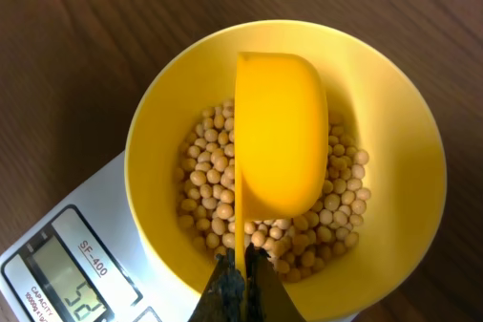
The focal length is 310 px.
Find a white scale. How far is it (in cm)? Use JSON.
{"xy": [89, 295], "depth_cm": 16.5}
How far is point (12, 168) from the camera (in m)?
0.206
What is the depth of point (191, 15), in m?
0.238
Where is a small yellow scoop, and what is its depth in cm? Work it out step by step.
Position in the image: (280, 95)
Endpoints: (236, 163), (325, 163)
Size in pixels = 325 − 236 = 89 px
Actual size ≈ 2.9 cm
Distance from the camera = focal length × actual size / size in pixels = 310 × 2.9 / 89 = 10.1 cm
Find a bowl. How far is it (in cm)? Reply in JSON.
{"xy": [373, 96], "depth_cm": 13.5}
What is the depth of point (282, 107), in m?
0.093
